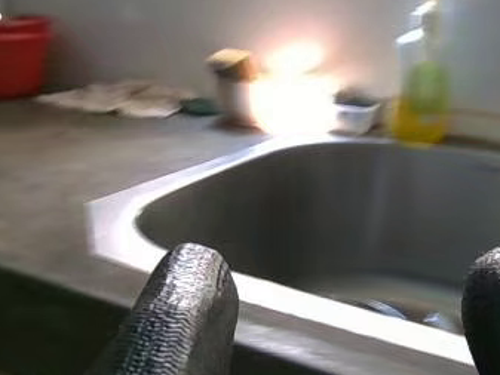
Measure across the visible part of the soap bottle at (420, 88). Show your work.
Real span ~ 15.8 cm
Edges: (420, 6), (420, 143)
Span in pixels = 143 - 6 = 137 px
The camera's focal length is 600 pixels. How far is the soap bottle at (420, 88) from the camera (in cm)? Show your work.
Depth = focal length * real span / span in pixels = 600 * 15.8 / 137 = 69.2 cm
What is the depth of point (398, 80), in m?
0.730
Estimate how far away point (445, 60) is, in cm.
70.9
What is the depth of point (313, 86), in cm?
84.5
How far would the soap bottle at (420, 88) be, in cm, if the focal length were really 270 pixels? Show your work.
Depth = focal length * real span / span in pixels = 270 * 15.8 / 137 = 31.1 cm
